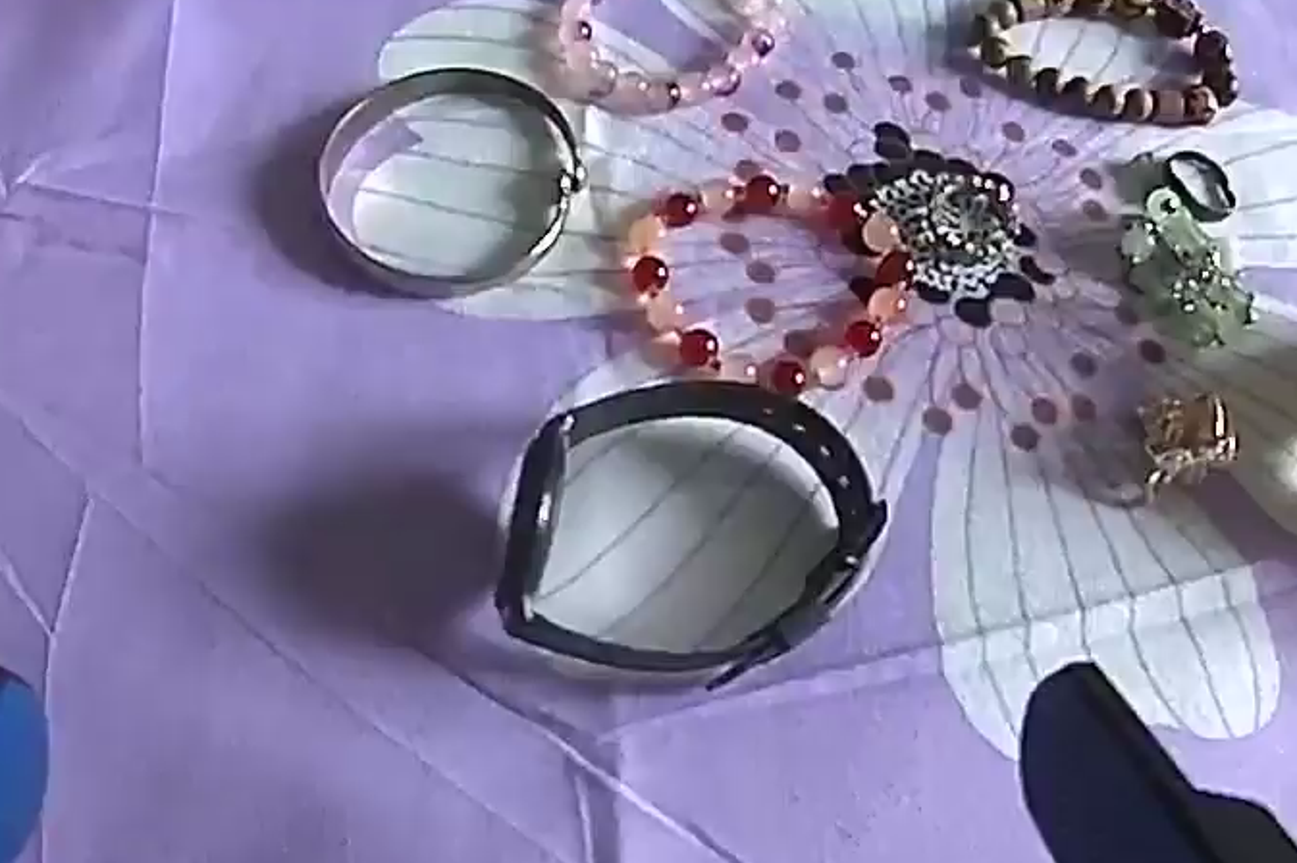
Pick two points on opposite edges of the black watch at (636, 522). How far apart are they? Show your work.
Physical size ≈ 6.7 cm
Opposite edges: (511, 502), (866, 559)
Apparent size = √((866 − 511)² + (559 − 502)²) = 360 px
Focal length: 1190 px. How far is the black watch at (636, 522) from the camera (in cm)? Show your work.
Distance = focal length × physical size / apparent size = 1190 × 6.7 / 360 = 22.1 cm
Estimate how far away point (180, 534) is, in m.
0.231
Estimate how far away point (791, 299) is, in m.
0.251
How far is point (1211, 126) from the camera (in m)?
0.270
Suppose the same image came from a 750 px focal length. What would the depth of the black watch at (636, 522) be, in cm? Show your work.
Distance = focal length × physical size / apparent size = 750 × 6.7 / 360 = 14.0 cm
